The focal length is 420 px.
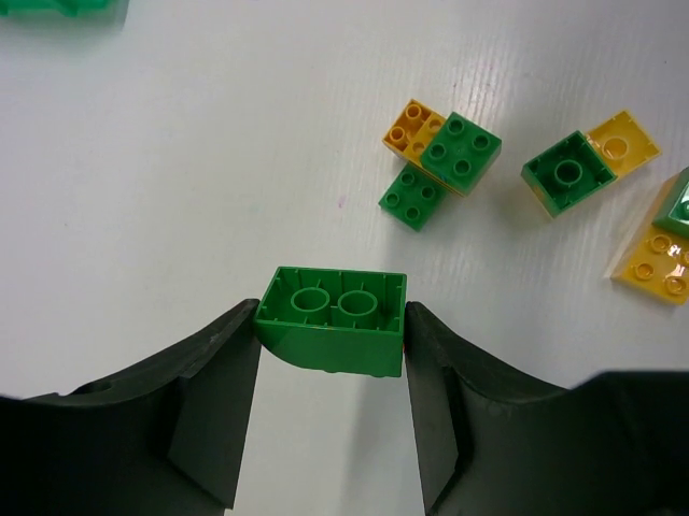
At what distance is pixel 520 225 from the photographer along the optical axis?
253 mm

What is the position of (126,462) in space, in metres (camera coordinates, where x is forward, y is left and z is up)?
(0.061, 0.033, -0.029)

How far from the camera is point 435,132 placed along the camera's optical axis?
240 millimetres

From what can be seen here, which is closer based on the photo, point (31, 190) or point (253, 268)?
point (253, 268)

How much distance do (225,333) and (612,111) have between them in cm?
25.3

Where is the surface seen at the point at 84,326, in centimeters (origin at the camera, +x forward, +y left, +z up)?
(34.6, 21.9, -5.2)

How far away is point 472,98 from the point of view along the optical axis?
0.878 ft

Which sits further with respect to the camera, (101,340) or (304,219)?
(101,340)

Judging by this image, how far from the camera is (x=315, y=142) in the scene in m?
0.297

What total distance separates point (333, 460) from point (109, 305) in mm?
218

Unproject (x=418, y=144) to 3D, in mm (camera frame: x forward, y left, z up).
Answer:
(245, -41, 70)

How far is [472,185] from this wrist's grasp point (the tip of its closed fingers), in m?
0.122

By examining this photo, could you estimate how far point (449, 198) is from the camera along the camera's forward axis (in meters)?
0.267

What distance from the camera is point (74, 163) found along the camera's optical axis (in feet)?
1.195

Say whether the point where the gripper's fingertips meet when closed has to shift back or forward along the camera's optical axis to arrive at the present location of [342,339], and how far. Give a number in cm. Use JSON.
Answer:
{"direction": "back", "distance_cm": 2.4}

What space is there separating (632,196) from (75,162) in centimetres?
42.3

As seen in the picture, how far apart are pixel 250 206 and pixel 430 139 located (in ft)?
0.457

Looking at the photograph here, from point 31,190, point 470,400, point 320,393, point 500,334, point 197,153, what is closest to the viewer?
point 470,400

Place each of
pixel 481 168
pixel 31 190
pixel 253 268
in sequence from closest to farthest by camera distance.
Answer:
pixel 481 168
pixel 253 268
pixel 31 190

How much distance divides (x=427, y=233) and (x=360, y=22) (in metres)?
0.160

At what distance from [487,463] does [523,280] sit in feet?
0.683

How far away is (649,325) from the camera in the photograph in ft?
0.753

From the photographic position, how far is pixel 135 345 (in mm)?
330

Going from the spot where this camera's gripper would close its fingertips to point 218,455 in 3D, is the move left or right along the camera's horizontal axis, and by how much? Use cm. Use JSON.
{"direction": "left", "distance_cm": 2.6}

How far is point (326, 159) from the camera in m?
0.294

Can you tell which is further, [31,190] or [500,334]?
[31,190]

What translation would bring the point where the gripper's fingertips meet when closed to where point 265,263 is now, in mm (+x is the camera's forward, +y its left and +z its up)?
(152, 53, 16)
